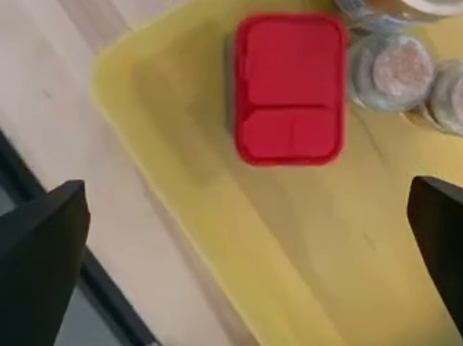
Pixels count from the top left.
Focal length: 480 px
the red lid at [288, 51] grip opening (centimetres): 4.6
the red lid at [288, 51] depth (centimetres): 19.9
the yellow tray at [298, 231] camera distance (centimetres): 29.3
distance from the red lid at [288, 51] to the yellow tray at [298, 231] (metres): 0.136
